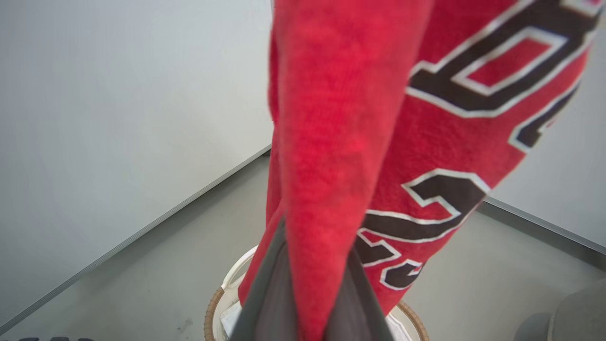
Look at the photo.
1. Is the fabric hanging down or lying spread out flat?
The fabric is hanging down in front of the camera.
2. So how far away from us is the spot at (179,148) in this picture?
53.1 cm
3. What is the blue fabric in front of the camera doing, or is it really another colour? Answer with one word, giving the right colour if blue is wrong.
Red
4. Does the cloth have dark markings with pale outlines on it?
Yes, it does.
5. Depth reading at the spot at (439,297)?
48.5 cm
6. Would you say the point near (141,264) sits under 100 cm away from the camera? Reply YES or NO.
YES
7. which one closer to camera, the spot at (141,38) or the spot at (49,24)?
the spot at (49,24)
